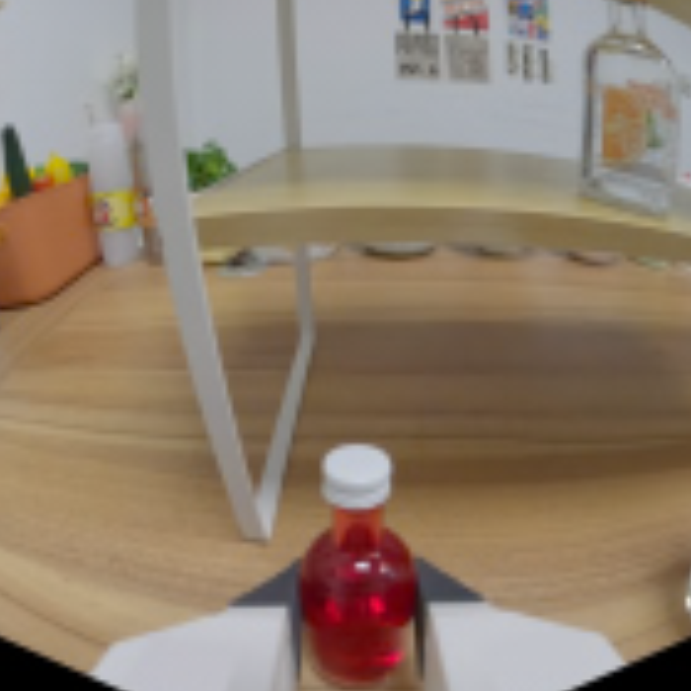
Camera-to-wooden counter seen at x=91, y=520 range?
around 201 mm
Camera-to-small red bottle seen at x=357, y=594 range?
around 101 mm
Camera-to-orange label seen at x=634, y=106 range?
around 98 mm
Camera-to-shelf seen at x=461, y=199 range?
around 117 mm
